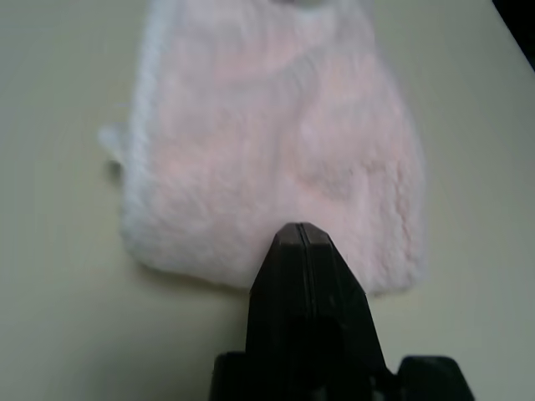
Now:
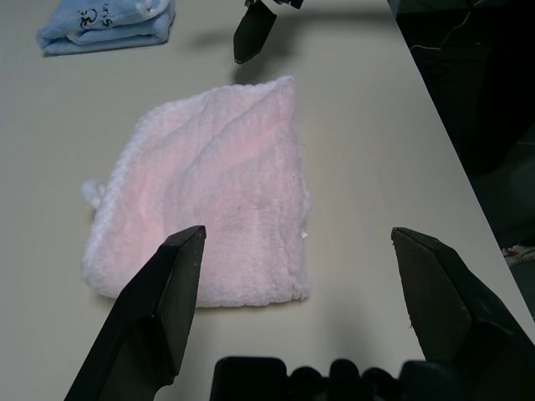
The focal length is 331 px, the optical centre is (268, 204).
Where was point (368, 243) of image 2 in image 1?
[479, 221]
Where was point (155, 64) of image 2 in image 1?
out of view
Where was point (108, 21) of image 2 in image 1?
out of view
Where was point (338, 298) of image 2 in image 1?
[457, 289]
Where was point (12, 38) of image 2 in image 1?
out of view
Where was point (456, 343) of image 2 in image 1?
on the gripper
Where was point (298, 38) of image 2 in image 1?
out of view
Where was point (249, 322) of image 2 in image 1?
hidden
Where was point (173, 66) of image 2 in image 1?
out of view
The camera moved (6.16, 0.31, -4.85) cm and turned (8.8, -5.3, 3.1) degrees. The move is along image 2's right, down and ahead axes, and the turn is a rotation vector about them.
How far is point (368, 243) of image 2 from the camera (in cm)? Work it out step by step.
In image 1: (479, 221)
Lens distortion: small
Without the rotation = (479, 221) rotated by (-8.8, 5.3, -3.1) degrees = (531, 262)
Shift in x = 531 − 368 = 163 px
Pixels from centre = 531 − 268 = 263 px
Depth = (focal length × move right − pixels from centre × move ahead) ÷ shift = (331 × 6.16 − 263 × (-4.85)) ÷ 163 = (2038.96 − (-1275.55)) ÷ 163 = 3314.51 ÷ 163 = 20.3 cm
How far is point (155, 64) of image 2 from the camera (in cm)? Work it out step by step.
In image 1: out of view, so can't triangulate
Depth by eye ≈ 38.4 cm
